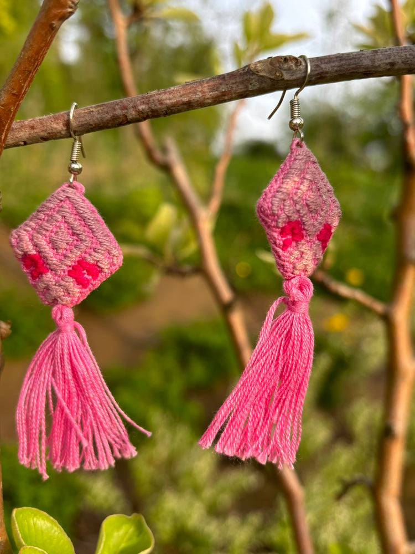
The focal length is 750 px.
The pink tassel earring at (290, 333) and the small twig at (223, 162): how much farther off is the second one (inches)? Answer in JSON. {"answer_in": 5.6}
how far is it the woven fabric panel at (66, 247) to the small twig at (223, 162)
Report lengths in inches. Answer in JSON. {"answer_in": 6.0}
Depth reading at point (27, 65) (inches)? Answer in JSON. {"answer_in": 6.1}
